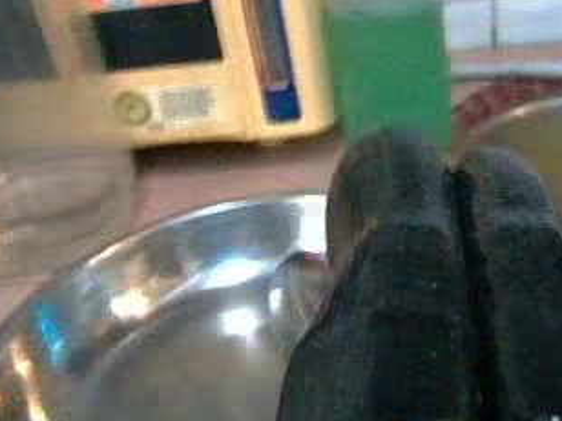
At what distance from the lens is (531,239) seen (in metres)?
0.070

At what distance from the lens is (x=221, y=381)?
26.0 cm

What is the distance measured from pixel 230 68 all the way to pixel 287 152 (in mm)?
62

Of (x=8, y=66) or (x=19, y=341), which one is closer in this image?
(x=19, y=341)

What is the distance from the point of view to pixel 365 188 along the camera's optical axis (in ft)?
0.277

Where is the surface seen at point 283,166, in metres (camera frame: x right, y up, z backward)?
(0.002, 0.024, -0.392)

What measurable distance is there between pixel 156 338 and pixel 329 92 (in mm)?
156

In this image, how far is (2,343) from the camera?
251mm

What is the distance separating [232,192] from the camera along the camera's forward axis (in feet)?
1.245

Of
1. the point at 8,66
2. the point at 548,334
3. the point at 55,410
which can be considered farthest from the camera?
the point at 8,66

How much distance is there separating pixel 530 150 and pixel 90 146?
0.254 m

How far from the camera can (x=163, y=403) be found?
25.6cm

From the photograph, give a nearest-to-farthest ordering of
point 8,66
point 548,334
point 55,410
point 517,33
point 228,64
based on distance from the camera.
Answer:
point 548,334 → point 55,410 → point 8,66 → point 228,64 → point 517,33

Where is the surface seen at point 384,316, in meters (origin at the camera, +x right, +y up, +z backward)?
(0.009, -0.009, -0.062)

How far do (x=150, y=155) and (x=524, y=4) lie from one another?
0.279m

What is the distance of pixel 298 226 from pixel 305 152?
11.4 centimetres

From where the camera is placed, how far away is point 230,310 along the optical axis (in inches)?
11.22

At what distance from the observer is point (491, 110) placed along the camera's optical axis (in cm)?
42.9

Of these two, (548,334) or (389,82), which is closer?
(548,334)

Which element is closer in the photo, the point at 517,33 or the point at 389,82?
the point at 389,82

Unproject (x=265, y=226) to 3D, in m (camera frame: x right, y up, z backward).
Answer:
(-0.005, -0.006, -0.297)

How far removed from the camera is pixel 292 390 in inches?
2.58

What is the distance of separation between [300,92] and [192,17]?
0.063 meters
